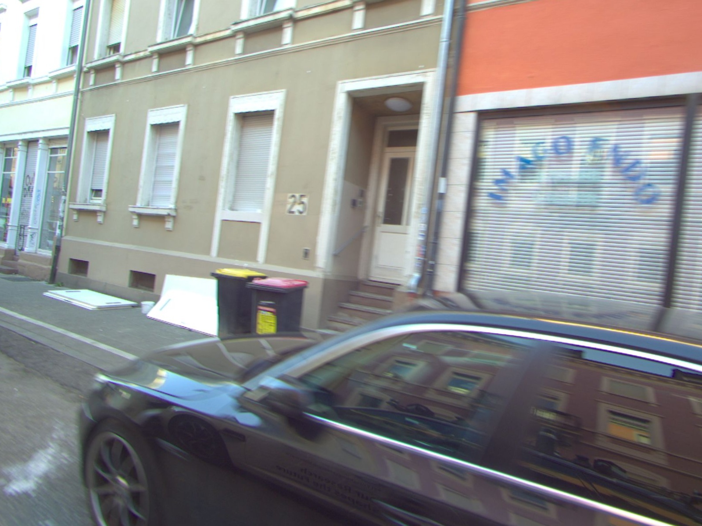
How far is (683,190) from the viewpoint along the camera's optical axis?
4128 mm

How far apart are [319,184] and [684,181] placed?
459 centimetres

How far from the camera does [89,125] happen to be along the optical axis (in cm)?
1068

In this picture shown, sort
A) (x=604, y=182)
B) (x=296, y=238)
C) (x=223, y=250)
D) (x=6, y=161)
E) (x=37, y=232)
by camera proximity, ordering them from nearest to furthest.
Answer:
(x=604, y=182), (x=296, y=238), (x=223, y=250), (x=37, y=232), (x=6, y=161)

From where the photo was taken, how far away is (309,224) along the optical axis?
22.1 feet

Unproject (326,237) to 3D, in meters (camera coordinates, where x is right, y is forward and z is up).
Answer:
(-0.36, 6.53, 0.37)

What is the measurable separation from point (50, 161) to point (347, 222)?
32.8 feet

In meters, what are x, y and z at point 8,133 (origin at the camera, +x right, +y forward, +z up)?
(-9.90, 13.26, 3.62)

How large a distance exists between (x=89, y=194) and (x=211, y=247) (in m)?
4.96

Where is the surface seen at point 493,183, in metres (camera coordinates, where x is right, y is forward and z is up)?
(1.76, 5.28, 0.95)

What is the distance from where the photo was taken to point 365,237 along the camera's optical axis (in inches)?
285

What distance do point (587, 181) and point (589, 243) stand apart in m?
0.67

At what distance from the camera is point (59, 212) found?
10875 millimetres

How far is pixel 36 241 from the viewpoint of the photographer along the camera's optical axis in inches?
484

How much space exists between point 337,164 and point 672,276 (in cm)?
443

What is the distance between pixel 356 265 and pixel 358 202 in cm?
99

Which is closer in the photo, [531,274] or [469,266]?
[531,274]

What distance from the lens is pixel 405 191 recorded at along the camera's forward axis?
8194 millimetres

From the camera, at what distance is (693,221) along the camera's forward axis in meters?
4.19

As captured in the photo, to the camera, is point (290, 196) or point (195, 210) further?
point (195, 210)

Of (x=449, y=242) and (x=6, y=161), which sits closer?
(x=449, y=242)

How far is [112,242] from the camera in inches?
386

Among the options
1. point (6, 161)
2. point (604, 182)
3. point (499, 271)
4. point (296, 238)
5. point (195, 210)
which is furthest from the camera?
point (6, 161)
